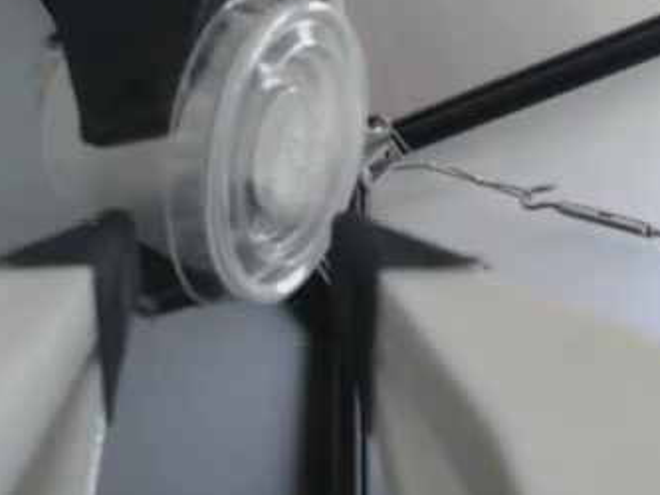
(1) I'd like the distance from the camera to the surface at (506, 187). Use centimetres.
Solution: Roughly 71.5 cm
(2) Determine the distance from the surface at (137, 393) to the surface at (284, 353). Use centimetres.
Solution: Roughly 16.0 cm
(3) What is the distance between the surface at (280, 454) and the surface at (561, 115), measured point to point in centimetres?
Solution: Roughly 25.5 cm
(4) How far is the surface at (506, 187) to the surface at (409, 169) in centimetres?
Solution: Roughly 6.5 cm
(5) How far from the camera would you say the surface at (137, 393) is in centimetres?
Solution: Roughly 51.1 cm
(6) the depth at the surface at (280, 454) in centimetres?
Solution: Roughly 61.5 cm
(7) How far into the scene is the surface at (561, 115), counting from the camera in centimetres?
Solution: Roughly 71.8 cm
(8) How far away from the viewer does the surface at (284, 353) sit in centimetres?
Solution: Roughly 66.1 cm
